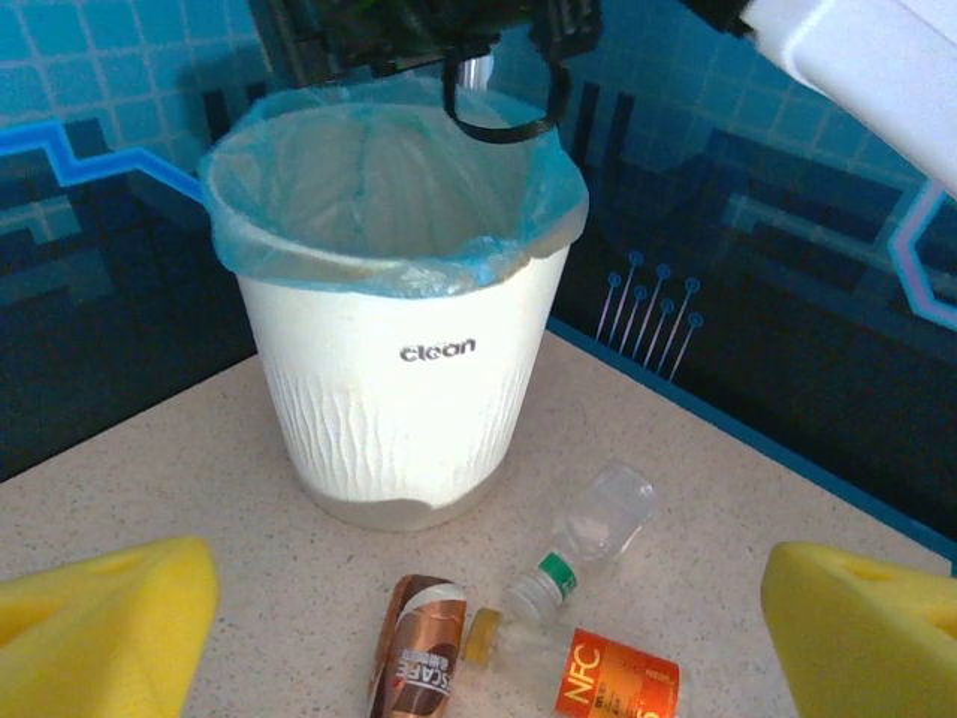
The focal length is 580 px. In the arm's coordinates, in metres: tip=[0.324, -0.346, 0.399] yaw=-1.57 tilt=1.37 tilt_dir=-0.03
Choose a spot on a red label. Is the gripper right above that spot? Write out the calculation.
Red label: at (613, 679)
Spot straight below the gripper: below the picture
Offset right in the picture: about 0.124 m
Offset up in the picture: about 0.120 m
Picture right, in the arm's axes = (cos(yaw), sin(yaw)) = (cos(-1.57), sin(-1.57)) = (0.001, -1.000)
Picture up, in the arm's axes = (-sin(yaw), cos(yaw)) = (1.000, 0.001)
Move = offset right * picture right + offset up * picture up = 0.124 * (0.001, -1.000) + 0.120 * (1.000, 0.001) = (0.120, -0.124) m
Goal = tip + move = (0.324, -0.346) + (0.120, -0.124) = (0.444, -0.470) m
Length of the move = sqrt(0.120^2 + (-0.124)^2) = 0.173 m
Lined up (within 0.02 m)? 0.173 >= 0.02, so no
